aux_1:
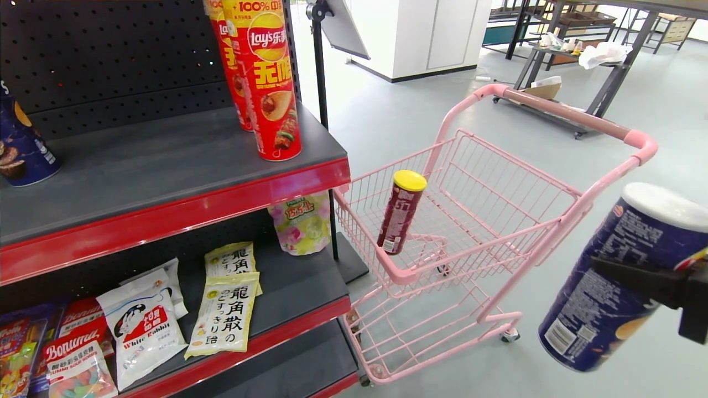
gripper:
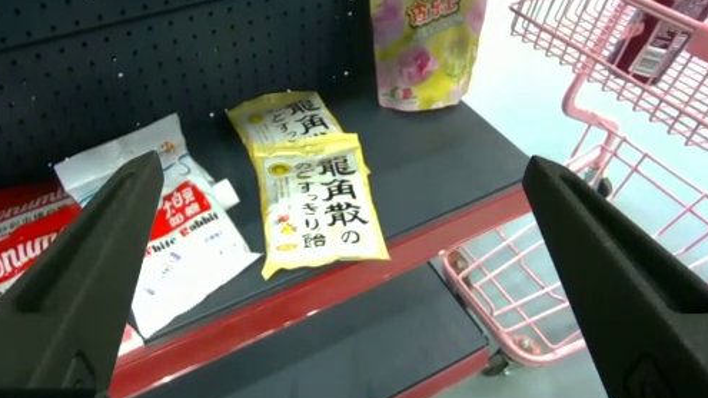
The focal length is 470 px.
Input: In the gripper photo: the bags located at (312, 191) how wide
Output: 12.3 centimeters
